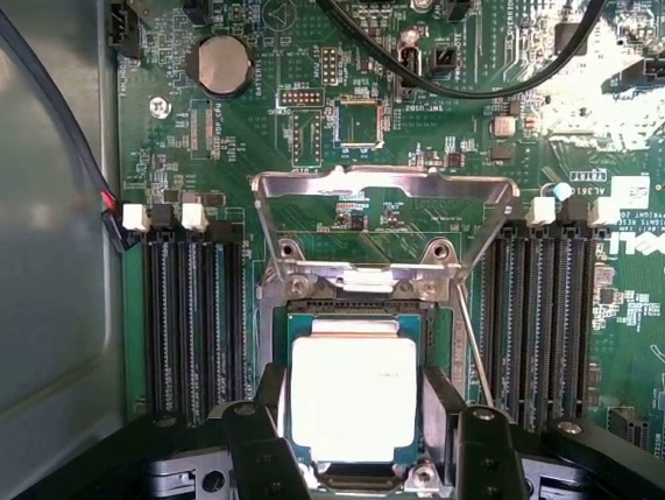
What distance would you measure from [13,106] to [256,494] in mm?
115

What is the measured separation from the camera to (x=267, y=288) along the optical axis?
0.168 m

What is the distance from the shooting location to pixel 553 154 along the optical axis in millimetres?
166

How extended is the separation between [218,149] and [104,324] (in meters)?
0.077

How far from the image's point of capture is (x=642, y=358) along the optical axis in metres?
0.170

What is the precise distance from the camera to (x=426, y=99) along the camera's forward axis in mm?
166

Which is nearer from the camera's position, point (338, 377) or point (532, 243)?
point (338, 377)

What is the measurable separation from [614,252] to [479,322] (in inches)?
2.16

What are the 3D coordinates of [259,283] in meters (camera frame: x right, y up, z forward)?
(-0.027, -0.013, 0.170)

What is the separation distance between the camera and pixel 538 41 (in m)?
0.164

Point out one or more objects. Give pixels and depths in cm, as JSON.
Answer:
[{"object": "square socket", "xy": [352, 287], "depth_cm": 16.3}, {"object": "cpu", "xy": [354, 396], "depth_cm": 14.2}, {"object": "green motherboard", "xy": [167, 159], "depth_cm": 17.0}]

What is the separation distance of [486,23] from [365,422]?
143 millimetres

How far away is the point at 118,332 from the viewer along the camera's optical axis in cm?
17.1

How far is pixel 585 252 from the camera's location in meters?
0.165

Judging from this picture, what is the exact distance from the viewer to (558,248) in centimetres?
16.4

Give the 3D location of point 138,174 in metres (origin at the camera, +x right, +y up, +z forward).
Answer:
(-0.073, 0.029, 0.170)

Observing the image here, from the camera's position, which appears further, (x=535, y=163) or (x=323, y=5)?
(x=535, y=163)
